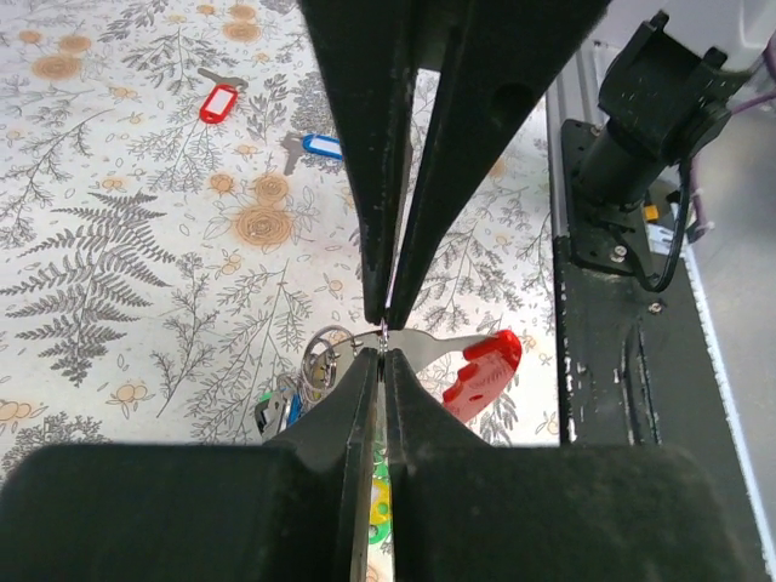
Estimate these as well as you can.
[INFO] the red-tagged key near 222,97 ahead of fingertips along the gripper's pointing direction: 0.336 meters
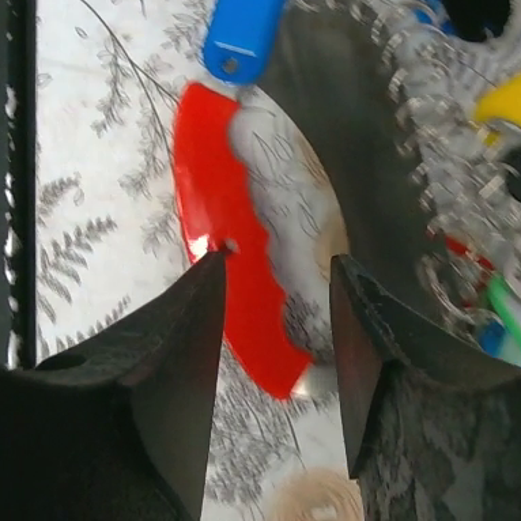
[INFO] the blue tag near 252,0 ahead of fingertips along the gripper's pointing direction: 0.087 meters
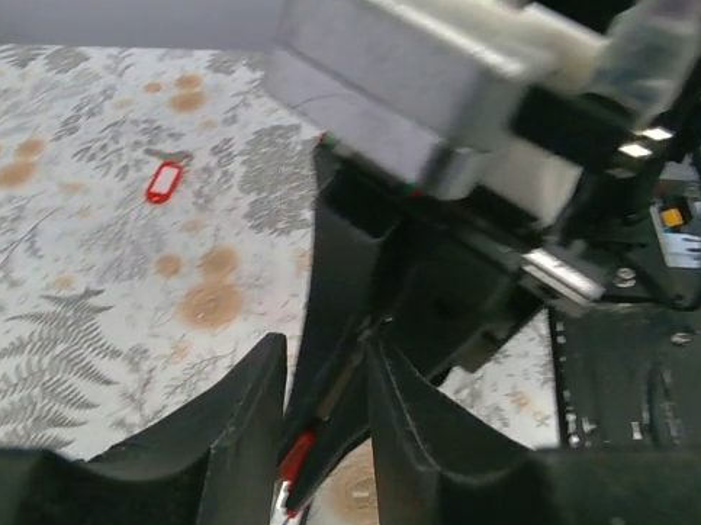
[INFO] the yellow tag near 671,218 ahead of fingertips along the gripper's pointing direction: 0.234 meters
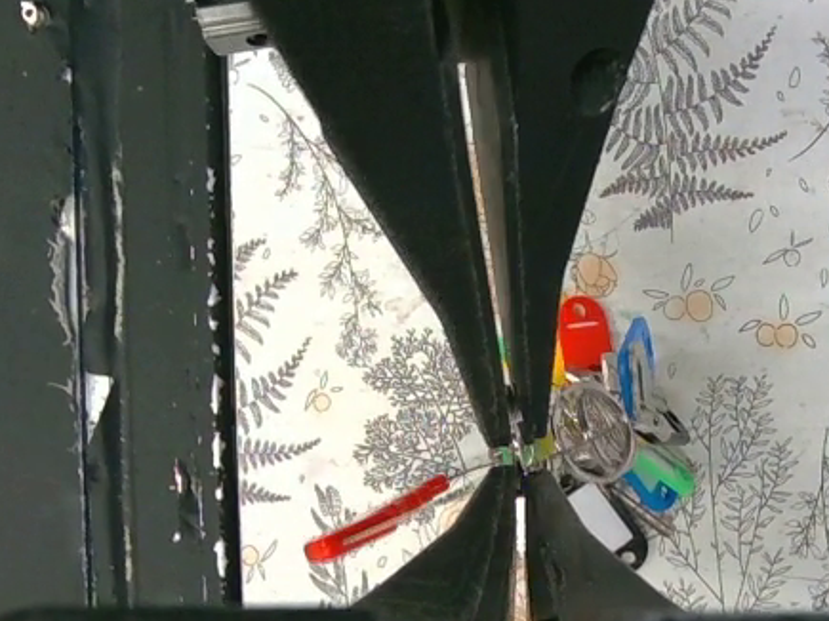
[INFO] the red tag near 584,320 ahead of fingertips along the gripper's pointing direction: 0.129 meters
